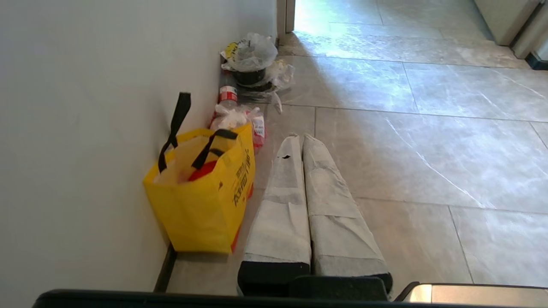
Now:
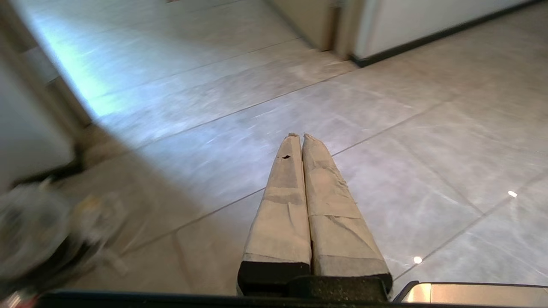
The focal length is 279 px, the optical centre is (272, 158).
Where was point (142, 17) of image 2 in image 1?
out of view
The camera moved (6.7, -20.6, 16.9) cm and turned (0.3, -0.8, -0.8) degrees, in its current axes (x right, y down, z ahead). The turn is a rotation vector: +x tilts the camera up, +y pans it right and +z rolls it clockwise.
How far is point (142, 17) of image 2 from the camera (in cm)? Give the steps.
Same point in image 1: out of view, so can't triangulate
Depth by eye ~ 167.8 cm
